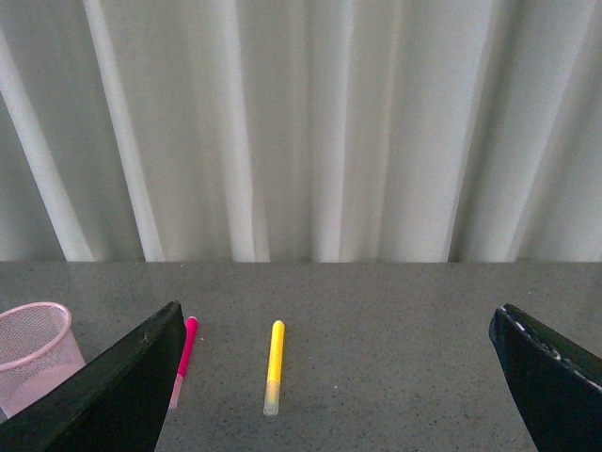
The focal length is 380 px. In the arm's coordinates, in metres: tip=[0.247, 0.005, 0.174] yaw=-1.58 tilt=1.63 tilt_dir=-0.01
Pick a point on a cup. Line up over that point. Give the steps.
Cup: pixel (40, 355)
Going straight down, the gripper lands: below the picture
Offset right in the picture ≈ -0.251 m
Offset up in the picture ≈ 0.168 m
Picture right, in the arm's axes = (cos(yaw), sin(yaw)) = (cos(-1.58), sin(-1.58)) = (-0.009, -1.000)
Picture up, in the arm's axes = (-sin(yaw), cos(yaw)) = (1.000, -0.009)
Move = offset right · picture right + offset up · picture up = -0.251 · (-0.009, -1.000) + 0.168 · (1.000, -0.009) = (0.170, 0.249) m
Goal = tip + move = (0.247, 0.005) + (0.170, 0.249) = (0.417, 0.254) m
Length of the move = √(0.170² + 0.249²) = 0.301 m
Already lined up (within 0.02 m)? 0.301 ≥ 0.02, so no
